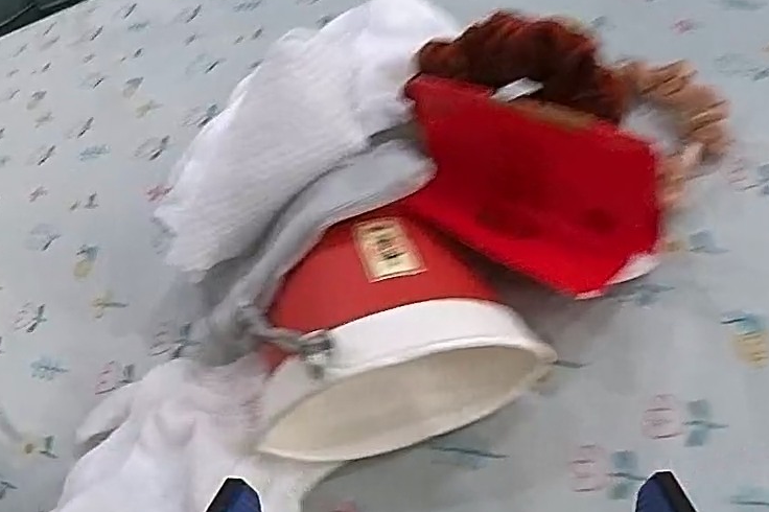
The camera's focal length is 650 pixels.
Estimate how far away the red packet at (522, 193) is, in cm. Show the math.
Real span: about 5.3 cm
Endpoints: (501, 262), (550, 105)
Apparent span = sqrt((550 - 501)^2 + (262 - 105)^2) = 164 px
Distance = focal length * real span / apparent span = 650 * 5.3 / 164 = 21.0 cm
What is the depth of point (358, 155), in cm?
21.6
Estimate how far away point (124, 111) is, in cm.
33.5
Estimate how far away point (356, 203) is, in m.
0.20
